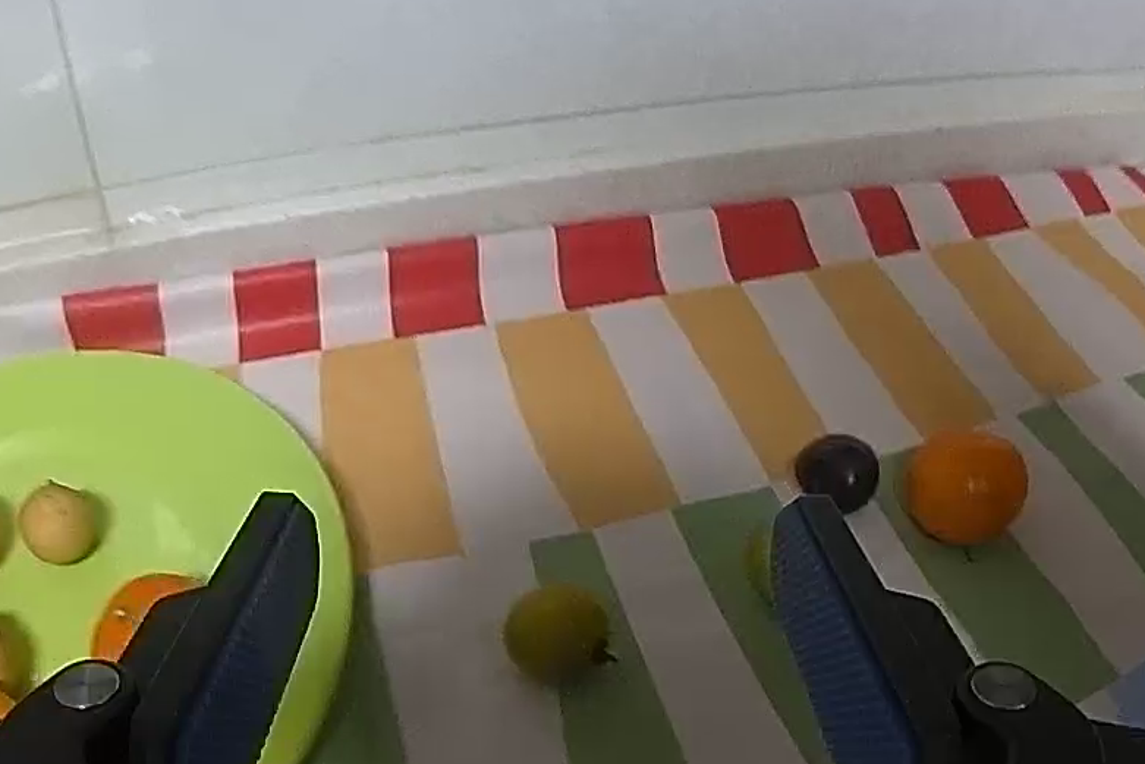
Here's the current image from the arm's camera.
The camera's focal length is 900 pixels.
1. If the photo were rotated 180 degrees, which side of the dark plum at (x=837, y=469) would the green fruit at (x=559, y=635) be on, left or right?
right
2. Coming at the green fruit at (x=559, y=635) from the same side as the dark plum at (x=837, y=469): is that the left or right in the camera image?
right
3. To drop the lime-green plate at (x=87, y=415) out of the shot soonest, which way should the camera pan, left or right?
right
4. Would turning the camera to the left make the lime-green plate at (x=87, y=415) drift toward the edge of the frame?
no
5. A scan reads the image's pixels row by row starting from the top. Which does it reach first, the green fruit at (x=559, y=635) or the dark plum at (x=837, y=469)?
the dark plum
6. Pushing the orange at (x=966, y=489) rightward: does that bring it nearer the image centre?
no
